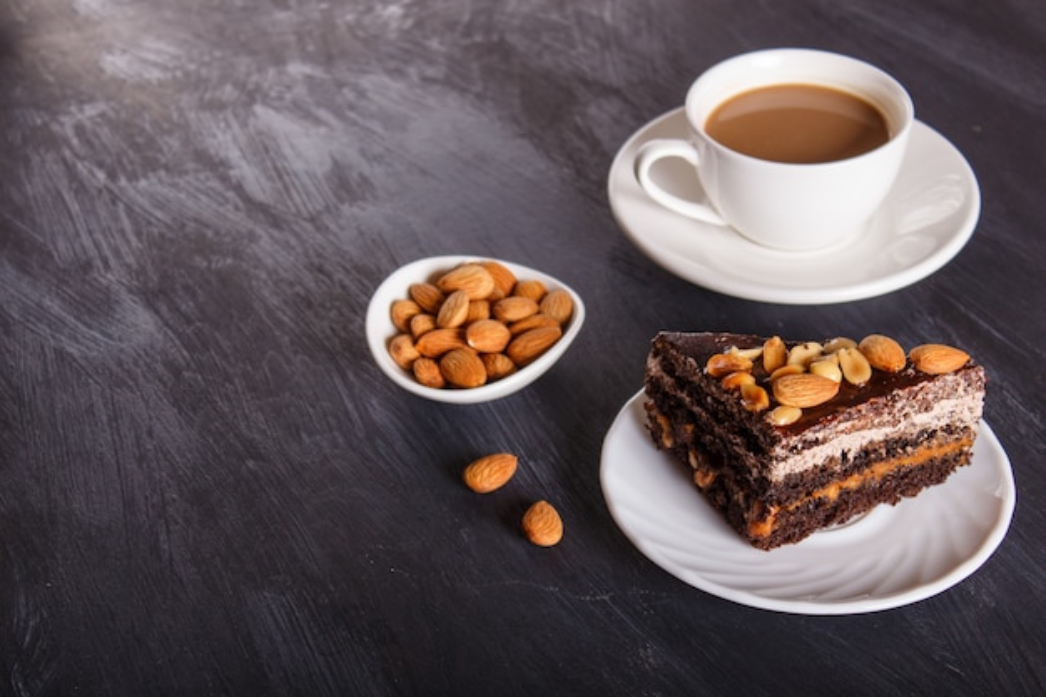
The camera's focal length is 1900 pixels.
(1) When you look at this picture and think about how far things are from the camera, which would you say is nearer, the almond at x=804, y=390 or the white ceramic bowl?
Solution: Pretty sure it's the almond.
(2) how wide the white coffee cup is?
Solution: 0.084m
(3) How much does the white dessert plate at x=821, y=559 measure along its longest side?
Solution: It's about 0.139m long.
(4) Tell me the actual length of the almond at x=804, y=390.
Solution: It comes to about 0.022m.
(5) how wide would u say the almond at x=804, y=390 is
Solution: Looks like 0.012m.
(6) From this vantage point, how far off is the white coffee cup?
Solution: About 0.775m from the camera.
